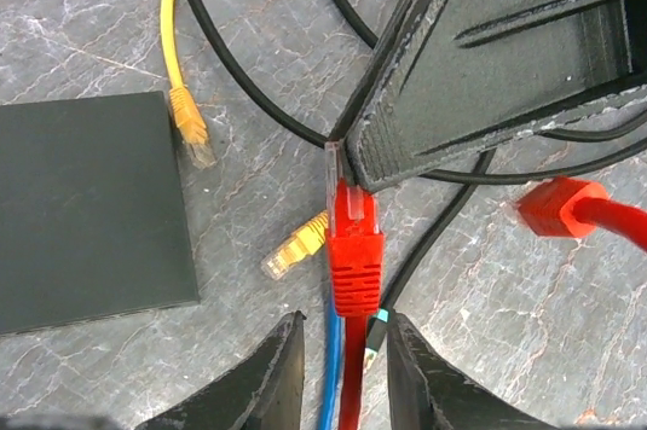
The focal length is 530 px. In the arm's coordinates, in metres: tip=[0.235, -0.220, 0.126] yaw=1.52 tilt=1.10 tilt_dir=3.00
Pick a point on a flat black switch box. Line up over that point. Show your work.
Flat black switch box: pixel (1, 211)
Spot straight below the gripper: (346, 326)
Gap right in the picture ≈ -0.134 m
Gap up in the picture ≈ 0.054 m
Picture right, in the arm's axes = (cos(yaw), sin(yaw)) = (cos(1.52), sin(1.52)) = (0.051, 0.999)
Picture up, in the arm's axes = (-sin(yaw), cos(yaw)) = (-0.999, 0.051)
Move = gap right × picture right + gap up × picture up = -0.134 × (0.051, 0.999) + 0.054 × (-0.999, 0.051) = (-0.061, -0.131) m
New position = tip + move = (0.235, -0.220) + (-0.061, -0.131) = (0.174, -0.351) m
Distance to move = √((-0.061)² + (-0.131)²) = 0.145 m
Already lined up (within 0.02 m)? 0.145 ≥ 0.02, so no
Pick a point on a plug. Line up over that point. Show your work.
Plug: pixel (354, 245)
Spot straight below the gripper: (346, 326)
Gap right in the picture ≈ -0.003 m
Gap up in the picture ≈ 0.016 m
Picture right, in the arm's axes = (cos(yaw), sin(yaw)) = (cos(1.52), sin(1.52)) = (0.051, 0.999)
Picture up, in the arm's axes = (-sin(yaw), cos(yaw)) = (-0.999, 0.051)
Move = gap right × picture right + gap up × picture up = -0.003 × (0.051, 0.999) + 0.016 × (-0.999, 0.051) = (-0.016, -0.002) m
New position = tip + move = (0.235, -0.220) + (-0.016, -0.002) = (0.219, -0.222) m
Distance to move = √((-0.016)² + (-0.002)²) = 0.016 m
Already lined up (within 0.02 m)? 0.016 < 0.02, so yes
